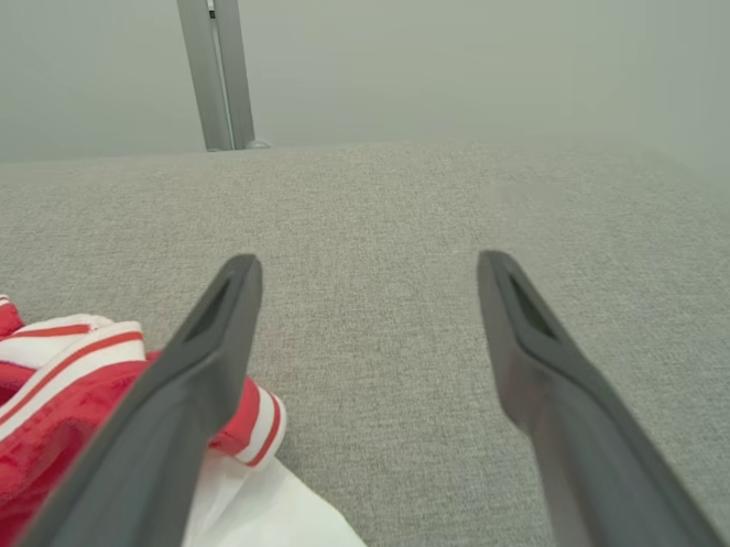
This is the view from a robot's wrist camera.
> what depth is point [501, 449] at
223 mm.
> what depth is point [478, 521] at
202 mm.
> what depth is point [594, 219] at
361 mm.
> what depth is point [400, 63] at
729 mm.
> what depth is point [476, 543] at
196 mm.
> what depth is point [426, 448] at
222 mm.
